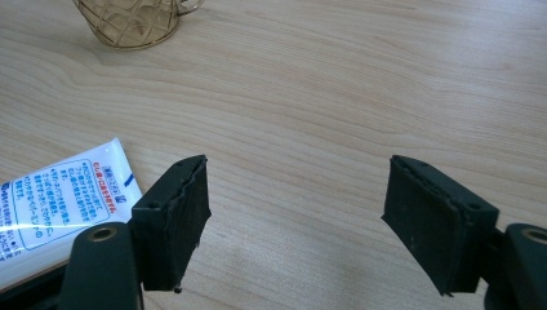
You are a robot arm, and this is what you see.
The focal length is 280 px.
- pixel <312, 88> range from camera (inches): 7.7
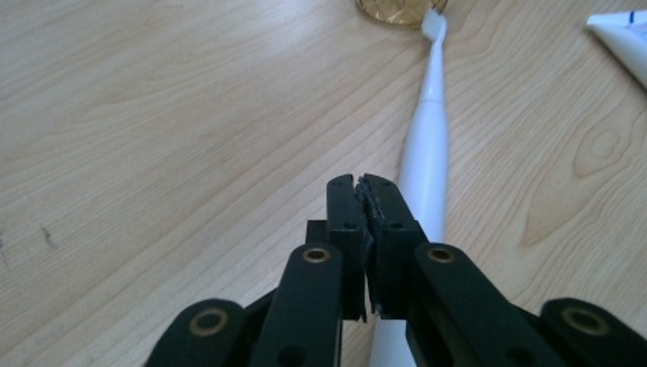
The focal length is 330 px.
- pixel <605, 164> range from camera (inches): 7.5
